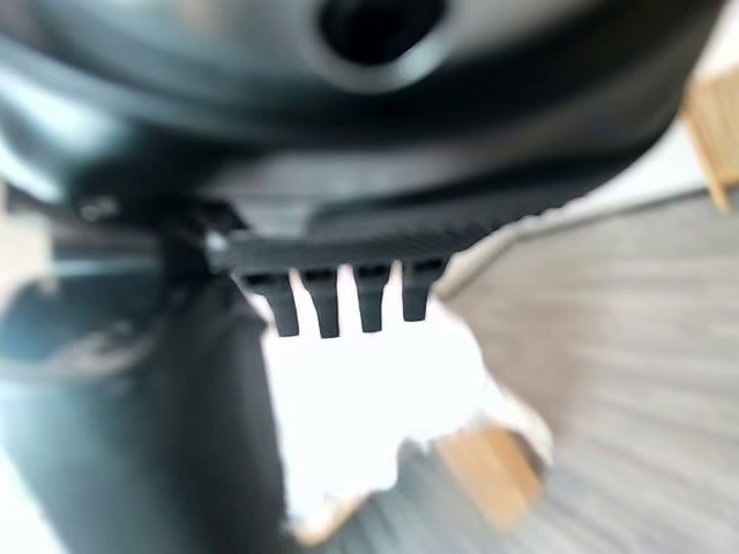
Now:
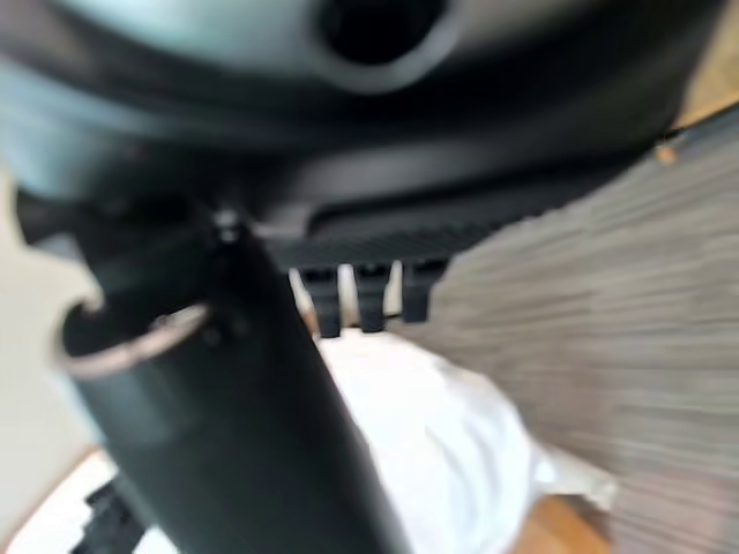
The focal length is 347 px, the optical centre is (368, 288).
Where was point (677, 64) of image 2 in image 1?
on the gripper
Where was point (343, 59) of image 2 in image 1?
on the gripper
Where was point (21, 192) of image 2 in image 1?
on the gripper
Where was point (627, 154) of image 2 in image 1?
on the gripper
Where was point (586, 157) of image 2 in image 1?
on the gripper
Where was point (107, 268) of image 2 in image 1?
on the gripper
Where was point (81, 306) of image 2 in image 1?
on the gripper
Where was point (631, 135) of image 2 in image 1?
on the gripper
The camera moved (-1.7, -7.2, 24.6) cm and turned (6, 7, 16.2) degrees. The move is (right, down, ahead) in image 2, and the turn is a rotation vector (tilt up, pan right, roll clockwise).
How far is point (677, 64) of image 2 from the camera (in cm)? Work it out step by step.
Same point in image 1: it moves with the camera, so can't triangulate
Depth by eye ~ 5.3 cm
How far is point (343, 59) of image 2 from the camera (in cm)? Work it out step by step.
Same point in image 1: it moves with the camera, so can't triangulate
Depth by eye ~ 4.9 cm
